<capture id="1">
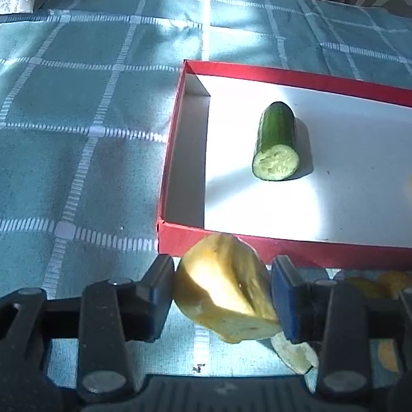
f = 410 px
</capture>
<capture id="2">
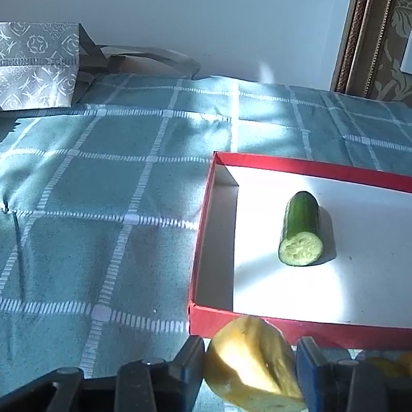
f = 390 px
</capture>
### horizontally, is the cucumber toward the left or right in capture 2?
Right

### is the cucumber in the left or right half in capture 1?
Right

